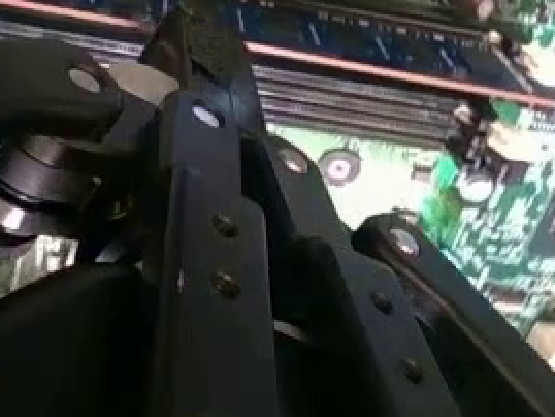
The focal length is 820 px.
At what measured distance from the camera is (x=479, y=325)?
0.110 m

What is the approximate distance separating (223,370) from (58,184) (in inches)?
1.67

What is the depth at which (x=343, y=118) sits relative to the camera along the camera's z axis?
0.210m

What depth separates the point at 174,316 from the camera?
0.076 m

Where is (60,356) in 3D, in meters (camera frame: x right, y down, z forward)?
(-0.020, 0.013, 0.075)

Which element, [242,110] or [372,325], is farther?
[242,110]

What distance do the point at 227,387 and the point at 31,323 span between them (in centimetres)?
2.0

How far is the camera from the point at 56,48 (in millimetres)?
109

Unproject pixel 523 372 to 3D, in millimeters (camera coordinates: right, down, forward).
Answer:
(29, 19, 105)

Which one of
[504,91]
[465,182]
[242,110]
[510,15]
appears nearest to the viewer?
[242,110]

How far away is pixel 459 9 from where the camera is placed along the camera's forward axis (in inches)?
7.67

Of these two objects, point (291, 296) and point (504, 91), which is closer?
point (291, 296)

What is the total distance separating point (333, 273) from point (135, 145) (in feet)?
0.108

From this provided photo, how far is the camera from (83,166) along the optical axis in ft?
0.341

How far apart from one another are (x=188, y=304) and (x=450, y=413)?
28 mm

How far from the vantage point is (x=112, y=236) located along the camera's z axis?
107 millimetres

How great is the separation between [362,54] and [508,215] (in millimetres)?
91

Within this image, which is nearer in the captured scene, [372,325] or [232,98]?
[372,325]

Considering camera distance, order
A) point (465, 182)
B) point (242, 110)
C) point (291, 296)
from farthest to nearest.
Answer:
point (465, 182), point (242, 110), point (291, 296)

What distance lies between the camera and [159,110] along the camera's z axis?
11.9cm

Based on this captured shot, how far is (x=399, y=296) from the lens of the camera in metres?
0.099

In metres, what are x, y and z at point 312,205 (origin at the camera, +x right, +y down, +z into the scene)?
(0.005, -0.001, 0.118)

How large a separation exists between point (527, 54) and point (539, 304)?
96mm
